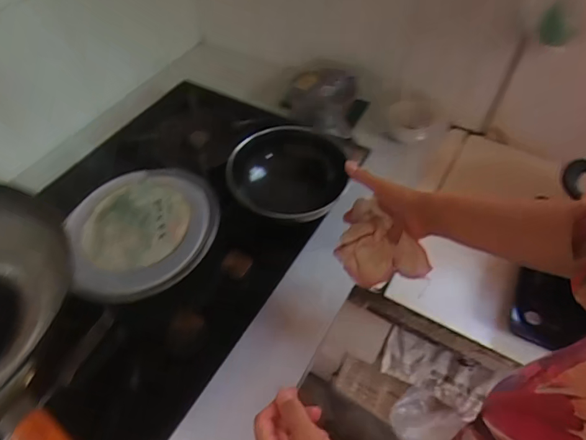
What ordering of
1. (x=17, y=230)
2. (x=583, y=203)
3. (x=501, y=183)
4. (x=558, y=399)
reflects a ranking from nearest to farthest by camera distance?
(x=558, y=399)
(x=583, y=203)
(x=17, y=230)
(x=501, y=183)

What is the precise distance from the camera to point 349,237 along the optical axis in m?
0.588

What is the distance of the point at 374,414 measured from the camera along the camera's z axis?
4.152 ft

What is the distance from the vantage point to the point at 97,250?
22.64 inches

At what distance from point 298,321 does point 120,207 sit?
32.9cm

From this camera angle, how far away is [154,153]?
0.783 metres

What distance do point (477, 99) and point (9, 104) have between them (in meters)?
0.947

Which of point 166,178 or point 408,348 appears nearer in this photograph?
point 166,178

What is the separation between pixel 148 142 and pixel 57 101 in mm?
658

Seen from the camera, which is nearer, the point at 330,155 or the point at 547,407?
the point at 547,407

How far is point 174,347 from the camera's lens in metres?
0.543

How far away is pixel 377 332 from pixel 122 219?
2.139 ft

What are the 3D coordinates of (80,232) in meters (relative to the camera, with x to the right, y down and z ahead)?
(-0.312, 0.019, 0.591)

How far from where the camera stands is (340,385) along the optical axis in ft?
4.202

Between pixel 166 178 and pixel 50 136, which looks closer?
pixel 166 178

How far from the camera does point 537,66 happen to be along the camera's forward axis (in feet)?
2.572

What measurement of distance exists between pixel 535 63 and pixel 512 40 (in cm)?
5.9

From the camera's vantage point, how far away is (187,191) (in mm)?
651

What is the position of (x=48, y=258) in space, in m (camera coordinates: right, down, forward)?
(-0.317, 0.050, 0.521)

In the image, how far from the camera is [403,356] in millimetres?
1002

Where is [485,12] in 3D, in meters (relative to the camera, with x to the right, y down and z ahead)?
(0.305, -0.330, 0.682)

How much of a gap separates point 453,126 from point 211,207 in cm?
60.9

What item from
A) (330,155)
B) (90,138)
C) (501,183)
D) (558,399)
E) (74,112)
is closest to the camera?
(558,399)
